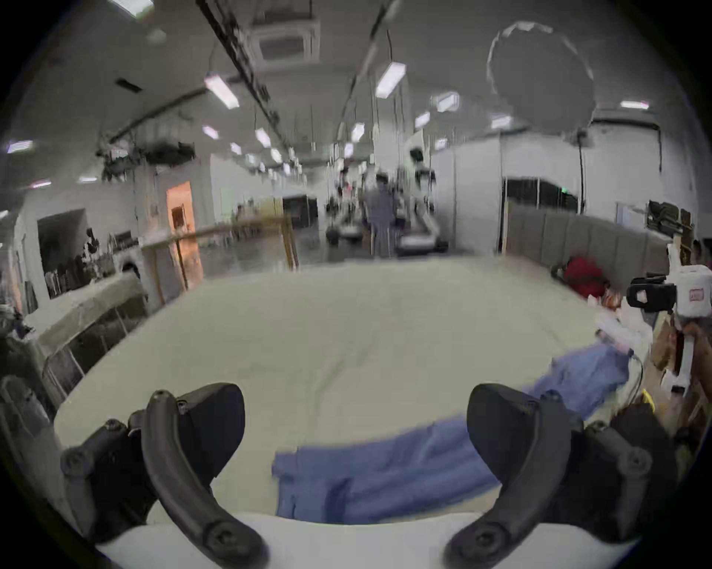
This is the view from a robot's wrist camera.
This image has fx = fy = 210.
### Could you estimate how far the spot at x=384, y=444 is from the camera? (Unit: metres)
about 0.24 m

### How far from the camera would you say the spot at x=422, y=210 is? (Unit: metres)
about 2.55 m

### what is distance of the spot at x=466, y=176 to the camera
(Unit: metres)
about 2.75 m

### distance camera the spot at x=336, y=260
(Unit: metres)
about 3.15 m

